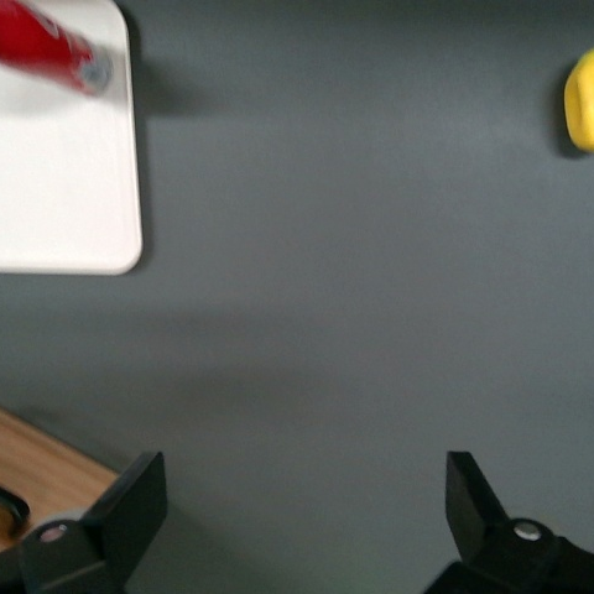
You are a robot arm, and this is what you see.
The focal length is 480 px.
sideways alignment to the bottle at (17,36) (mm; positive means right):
-215
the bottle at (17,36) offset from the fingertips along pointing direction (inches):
8.4
